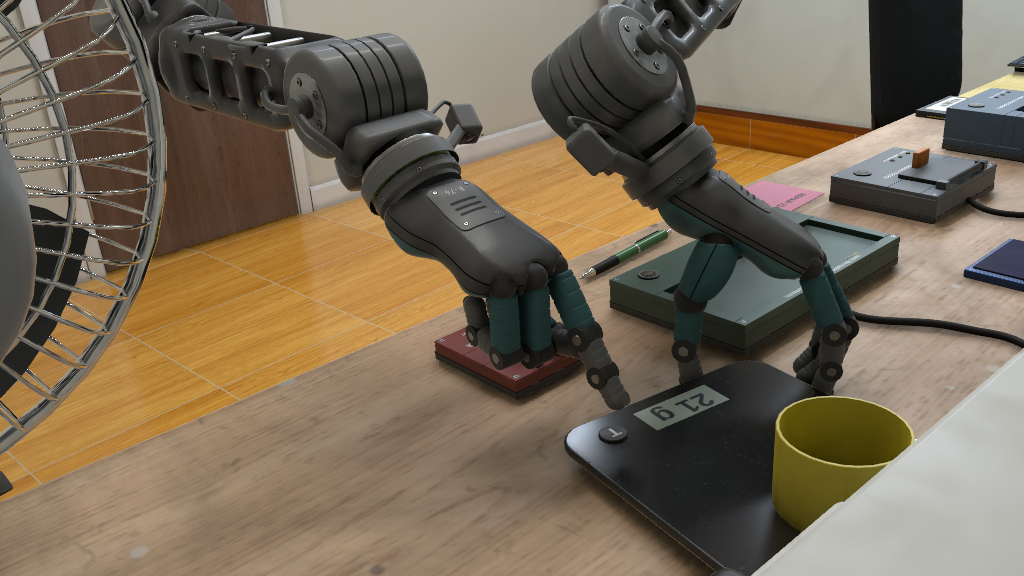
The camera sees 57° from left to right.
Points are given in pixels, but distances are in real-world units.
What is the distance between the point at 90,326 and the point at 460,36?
2.027m

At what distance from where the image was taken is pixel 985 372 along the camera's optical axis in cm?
65.1

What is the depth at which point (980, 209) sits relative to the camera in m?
0.923

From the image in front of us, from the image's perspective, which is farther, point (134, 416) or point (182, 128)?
point (182, 128)

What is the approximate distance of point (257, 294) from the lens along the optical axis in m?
3.094

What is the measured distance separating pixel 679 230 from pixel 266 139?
3.249 m

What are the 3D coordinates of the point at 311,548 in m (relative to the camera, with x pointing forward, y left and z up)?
(0.525, 0.112, -0.145)

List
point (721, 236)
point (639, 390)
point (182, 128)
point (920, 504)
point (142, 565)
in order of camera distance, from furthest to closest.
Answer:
point (182, 128) → point (639, 390) → point (721, 236) → point (142, 565) → point (920, 504)

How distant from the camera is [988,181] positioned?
0.967m

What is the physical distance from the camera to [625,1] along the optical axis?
2.081 feet

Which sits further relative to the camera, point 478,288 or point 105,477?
point 105,477

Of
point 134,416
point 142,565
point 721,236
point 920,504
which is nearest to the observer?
point 920,504

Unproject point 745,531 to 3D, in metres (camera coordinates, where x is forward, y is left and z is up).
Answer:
(0.487, -0.121, -0.126)

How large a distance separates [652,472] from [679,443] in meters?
0.034

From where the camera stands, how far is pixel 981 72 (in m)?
3.462

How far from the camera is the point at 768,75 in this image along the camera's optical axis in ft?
13.398

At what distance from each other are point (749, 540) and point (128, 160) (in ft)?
10.596

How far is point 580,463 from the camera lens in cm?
55.7

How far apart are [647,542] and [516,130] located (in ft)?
13.372

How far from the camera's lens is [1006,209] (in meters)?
0.933

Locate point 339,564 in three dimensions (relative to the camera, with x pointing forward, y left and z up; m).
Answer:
(0.511, 0.094, -0.150)

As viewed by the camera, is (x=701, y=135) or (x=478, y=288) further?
(x=701, y=135)

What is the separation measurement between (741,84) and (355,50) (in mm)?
3848
